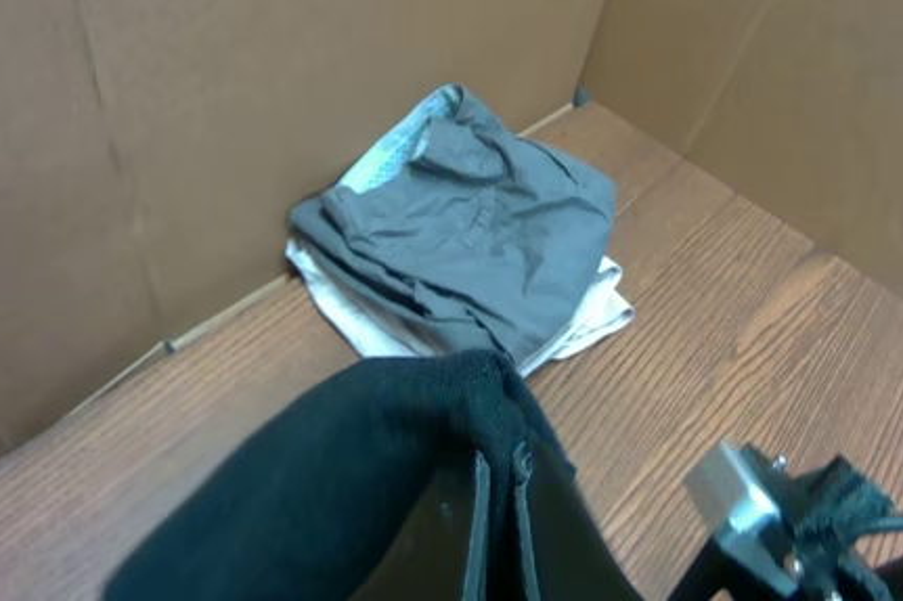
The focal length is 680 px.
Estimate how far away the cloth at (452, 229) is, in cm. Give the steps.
Real size ≈ 26.5 cm
Opposite edges: (353, 168), (576, 305)
Apparent size = √((576 - 353)² + (305 - 168)²) = 262 px
Distance = focal length · real size / apparent size = 680 · 26.5 / 262 = 68.8 cm
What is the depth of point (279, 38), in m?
0.524
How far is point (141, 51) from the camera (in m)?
0.437
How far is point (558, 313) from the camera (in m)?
0.647
